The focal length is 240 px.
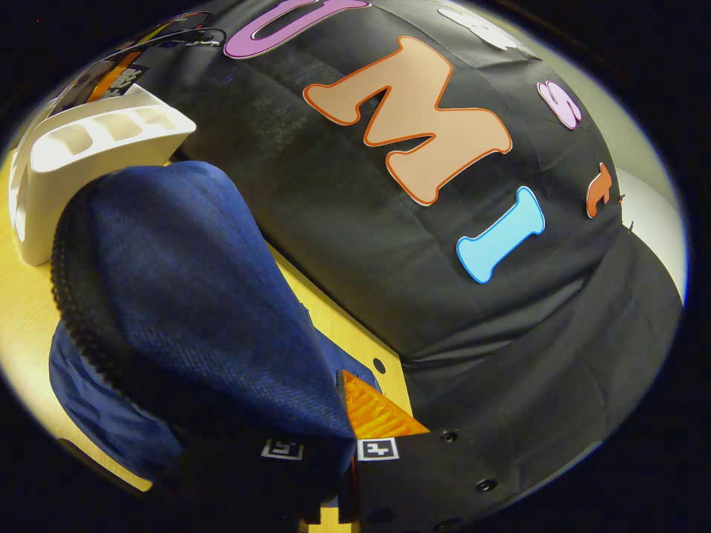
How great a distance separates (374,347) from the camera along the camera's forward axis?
0.607m

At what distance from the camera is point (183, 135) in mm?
182

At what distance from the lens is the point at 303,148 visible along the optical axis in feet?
1.269

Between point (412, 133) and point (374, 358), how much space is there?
581 mm

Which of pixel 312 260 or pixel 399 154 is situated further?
pixel 312 260

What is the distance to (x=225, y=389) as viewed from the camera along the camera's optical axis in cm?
6.5

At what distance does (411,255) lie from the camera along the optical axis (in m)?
0.512

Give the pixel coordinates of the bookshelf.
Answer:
(81, 148)

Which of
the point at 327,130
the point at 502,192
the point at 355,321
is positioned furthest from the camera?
the point at 355,321

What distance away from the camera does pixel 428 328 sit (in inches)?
24.53

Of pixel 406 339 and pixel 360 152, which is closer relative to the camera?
pixel 360 152

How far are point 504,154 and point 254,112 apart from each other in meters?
0.519

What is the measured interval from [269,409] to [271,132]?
47.7cm

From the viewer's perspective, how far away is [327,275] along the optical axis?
53.6cm

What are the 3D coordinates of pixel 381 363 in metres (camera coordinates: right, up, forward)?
(0.075, -0.292, 0.584)

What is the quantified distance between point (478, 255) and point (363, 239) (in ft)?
0.933

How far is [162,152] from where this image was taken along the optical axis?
16.7cm

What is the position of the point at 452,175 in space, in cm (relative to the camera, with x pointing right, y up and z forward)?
(19.7, 20.8, 41.7)
